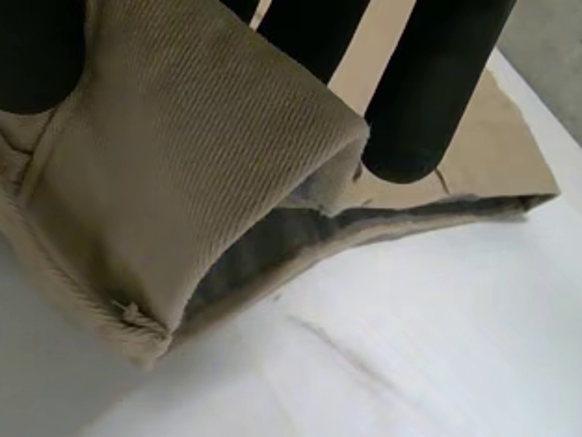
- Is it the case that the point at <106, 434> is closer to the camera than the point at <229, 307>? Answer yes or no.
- Yes
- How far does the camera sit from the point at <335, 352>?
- 8.7 inches
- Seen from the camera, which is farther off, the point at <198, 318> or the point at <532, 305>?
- The point at <532, 305>
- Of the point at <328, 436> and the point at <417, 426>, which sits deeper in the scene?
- The point at <417, 426>
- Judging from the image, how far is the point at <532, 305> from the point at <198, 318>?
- 8.1 inches
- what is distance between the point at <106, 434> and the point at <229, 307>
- 2.1 inches
